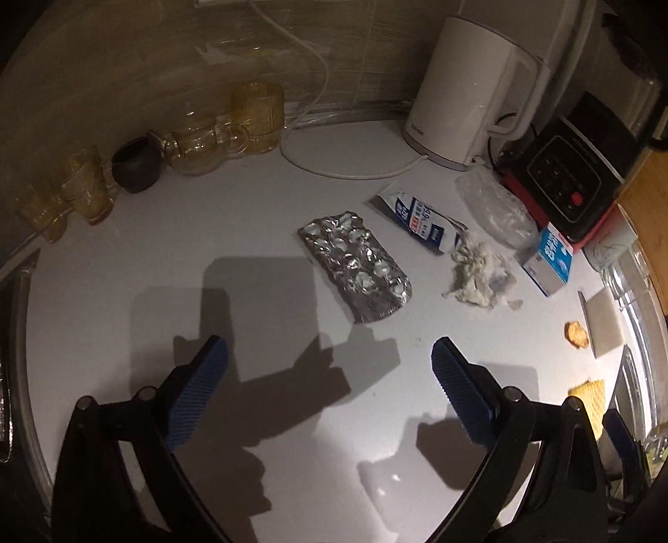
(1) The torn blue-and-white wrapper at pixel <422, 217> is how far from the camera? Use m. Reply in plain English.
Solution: Close to 0.280 m.
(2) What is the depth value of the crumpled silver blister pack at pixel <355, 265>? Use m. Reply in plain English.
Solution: Somewhere near 0.240 m.
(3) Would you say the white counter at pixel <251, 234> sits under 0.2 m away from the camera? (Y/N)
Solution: N.
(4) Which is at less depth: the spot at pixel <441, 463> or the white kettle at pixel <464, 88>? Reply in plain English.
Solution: Looks like the spot at pixel <441, 463>.
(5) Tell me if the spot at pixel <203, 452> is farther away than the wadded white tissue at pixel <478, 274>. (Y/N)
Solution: N.
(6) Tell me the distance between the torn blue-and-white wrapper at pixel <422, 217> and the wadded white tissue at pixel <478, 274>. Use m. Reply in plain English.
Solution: It's about 0.093 m.
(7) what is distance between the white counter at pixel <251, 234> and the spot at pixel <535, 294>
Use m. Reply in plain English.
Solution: Just about 0.356 m.
